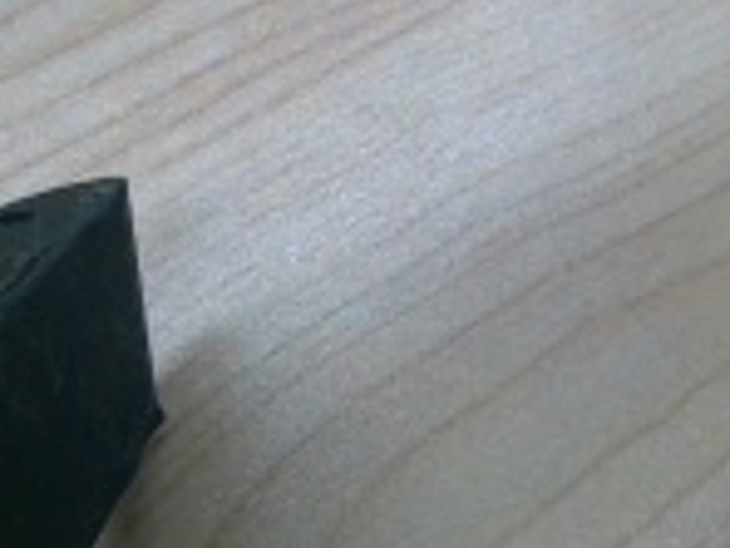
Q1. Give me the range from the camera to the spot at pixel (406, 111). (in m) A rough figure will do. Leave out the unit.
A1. 0.12

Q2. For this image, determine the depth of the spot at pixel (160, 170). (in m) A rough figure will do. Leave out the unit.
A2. 0.12

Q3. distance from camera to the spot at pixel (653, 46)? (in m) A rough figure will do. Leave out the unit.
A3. 0.12

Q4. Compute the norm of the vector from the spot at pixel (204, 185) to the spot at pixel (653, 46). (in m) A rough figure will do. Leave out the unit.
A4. 0.05

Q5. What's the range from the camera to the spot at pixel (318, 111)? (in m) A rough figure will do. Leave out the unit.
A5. 0.12

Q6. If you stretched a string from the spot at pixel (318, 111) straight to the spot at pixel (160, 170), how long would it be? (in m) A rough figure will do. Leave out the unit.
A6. 0.02

